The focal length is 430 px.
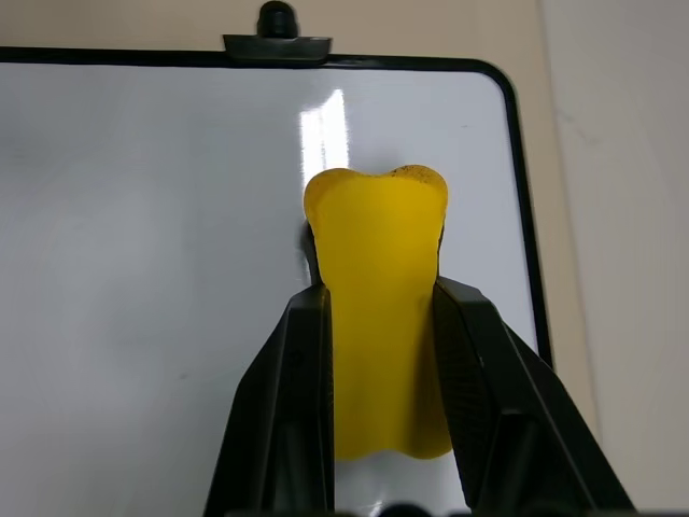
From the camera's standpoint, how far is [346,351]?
0.092 meters

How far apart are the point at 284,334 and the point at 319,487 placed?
0.025m

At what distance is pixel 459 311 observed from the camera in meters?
0.079

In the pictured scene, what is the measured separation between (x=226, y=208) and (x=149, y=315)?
34 millimetres

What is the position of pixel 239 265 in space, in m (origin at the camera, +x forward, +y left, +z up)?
(0.114, 0.027, -0.002)

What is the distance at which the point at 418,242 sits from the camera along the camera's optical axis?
0.097 m

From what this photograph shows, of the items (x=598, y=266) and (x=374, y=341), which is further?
(x=598, y=266)

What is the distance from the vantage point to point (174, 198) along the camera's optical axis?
0.115 m

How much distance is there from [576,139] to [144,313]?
14.5 centimetres

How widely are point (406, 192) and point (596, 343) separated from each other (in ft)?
0.287

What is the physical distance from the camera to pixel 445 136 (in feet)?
0.417

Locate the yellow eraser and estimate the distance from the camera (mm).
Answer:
(377, 312), 93 mm

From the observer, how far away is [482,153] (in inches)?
5.04

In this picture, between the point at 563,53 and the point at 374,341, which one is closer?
the point at 374,341

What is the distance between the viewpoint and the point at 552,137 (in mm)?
139

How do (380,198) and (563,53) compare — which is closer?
(380,198)

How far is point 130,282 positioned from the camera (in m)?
0.110

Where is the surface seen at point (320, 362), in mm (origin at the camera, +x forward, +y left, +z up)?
(68, 3, -17)
